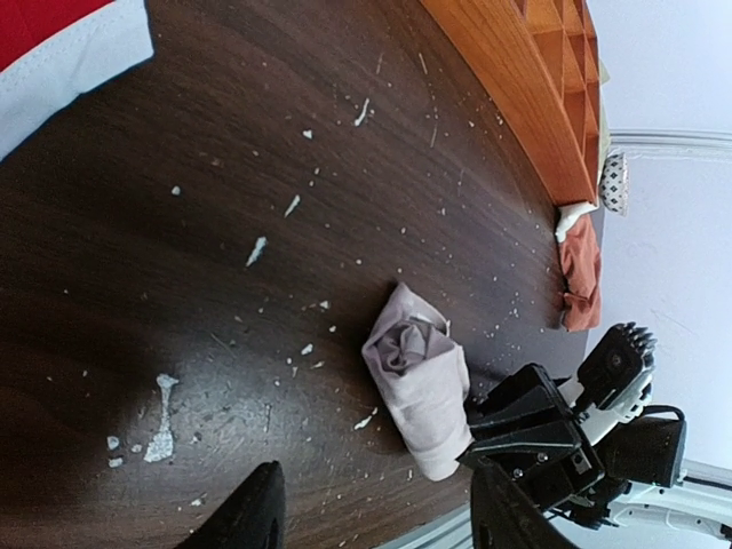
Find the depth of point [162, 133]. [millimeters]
99 millimeters
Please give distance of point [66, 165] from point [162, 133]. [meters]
0.031 meters
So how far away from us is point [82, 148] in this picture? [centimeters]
8.1 centimeters
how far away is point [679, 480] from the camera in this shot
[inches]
10.2 inches
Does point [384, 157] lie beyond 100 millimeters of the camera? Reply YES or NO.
YES
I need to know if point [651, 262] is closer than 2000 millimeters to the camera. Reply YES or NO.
YES
